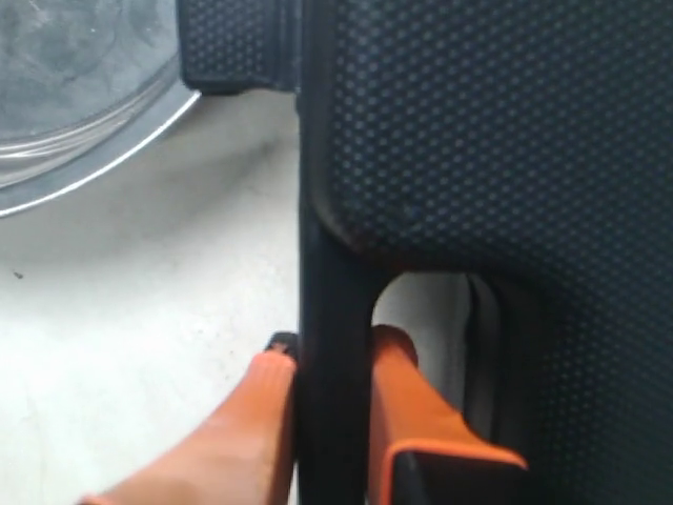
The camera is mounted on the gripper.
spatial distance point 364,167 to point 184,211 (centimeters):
10.6
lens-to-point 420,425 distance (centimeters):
7.9
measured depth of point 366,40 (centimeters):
8.0
